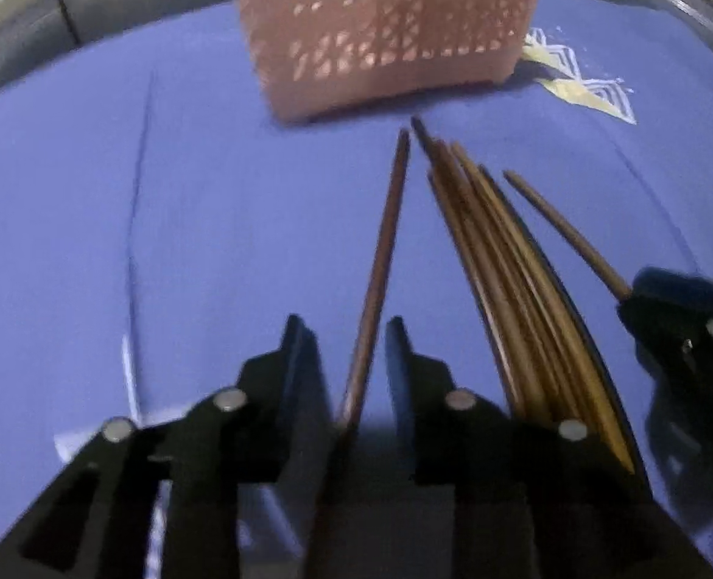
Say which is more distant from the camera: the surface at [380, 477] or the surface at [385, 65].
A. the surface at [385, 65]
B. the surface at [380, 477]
A.
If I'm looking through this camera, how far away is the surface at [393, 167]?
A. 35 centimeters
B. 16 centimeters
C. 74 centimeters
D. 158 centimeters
B.
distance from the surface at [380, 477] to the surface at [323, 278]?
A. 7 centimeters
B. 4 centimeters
A.
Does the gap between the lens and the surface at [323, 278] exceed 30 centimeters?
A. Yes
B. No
B.
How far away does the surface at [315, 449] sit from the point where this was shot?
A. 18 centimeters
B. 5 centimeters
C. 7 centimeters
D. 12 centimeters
D.
